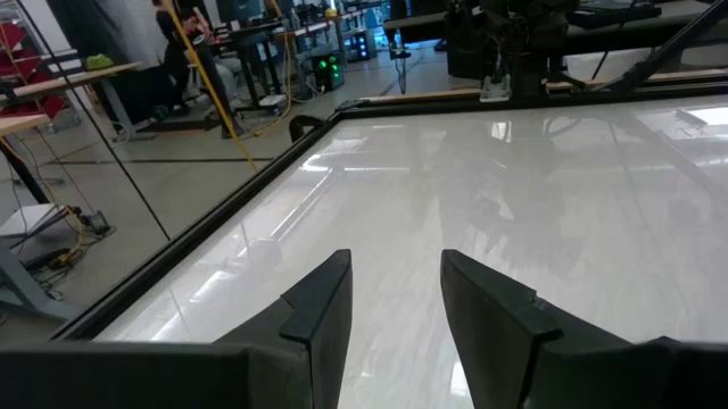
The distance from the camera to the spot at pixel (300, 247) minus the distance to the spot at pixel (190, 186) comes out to -2.522 m.
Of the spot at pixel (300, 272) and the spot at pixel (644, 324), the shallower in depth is the spot at pixel (644, 324).
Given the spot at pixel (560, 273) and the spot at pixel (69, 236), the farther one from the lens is the spot at pixel (69, 236).
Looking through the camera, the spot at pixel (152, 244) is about 2.284 m away.
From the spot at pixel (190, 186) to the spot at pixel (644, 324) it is 3.127 m.
